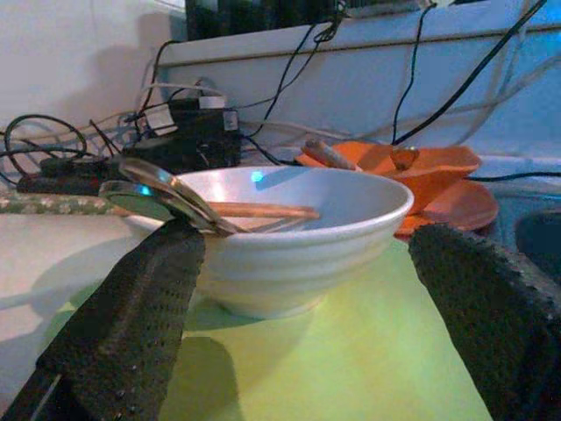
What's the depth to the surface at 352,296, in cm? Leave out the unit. 21.3
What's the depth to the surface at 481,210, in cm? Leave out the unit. 36.1
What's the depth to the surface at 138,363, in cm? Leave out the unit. 6.3
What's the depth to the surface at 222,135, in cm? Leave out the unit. 62.6
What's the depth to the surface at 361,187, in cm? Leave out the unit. 24.0
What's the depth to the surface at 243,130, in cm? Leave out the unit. 68.0
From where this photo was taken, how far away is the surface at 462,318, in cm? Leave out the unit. 8.0
